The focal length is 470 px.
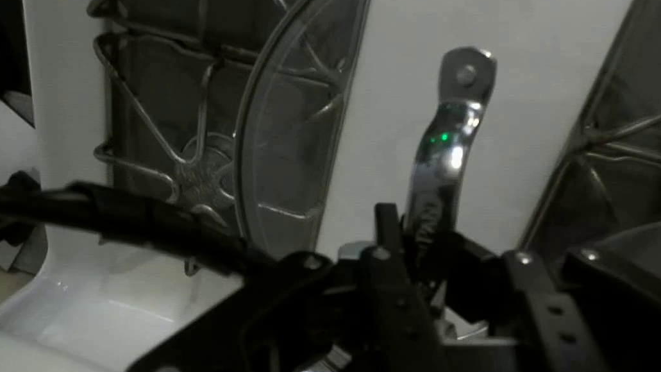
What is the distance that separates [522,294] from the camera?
0.346ft

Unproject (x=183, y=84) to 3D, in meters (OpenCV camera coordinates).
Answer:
(-0.128, -0.088, 0.406)

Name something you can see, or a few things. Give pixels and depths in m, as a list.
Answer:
- shiny handle (445, 145): 0.150 m

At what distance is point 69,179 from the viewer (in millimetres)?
470

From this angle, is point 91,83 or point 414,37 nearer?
point 414,37

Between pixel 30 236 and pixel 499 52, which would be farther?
pixel 30 236

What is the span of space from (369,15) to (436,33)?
0.05 metres

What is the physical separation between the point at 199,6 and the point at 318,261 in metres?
0.31

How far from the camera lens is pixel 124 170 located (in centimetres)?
45.4

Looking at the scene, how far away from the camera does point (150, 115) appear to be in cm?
42.6

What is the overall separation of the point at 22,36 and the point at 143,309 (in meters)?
0.40

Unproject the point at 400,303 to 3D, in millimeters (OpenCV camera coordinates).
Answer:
(15, 25, 101)

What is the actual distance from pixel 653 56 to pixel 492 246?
178 mm

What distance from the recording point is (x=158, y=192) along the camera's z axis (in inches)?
17.91

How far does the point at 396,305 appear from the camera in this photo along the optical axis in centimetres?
9.9

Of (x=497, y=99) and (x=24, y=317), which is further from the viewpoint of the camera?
(x=24, y=317)

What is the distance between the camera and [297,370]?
120 millimetres

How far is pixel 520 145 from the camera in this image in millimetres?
365
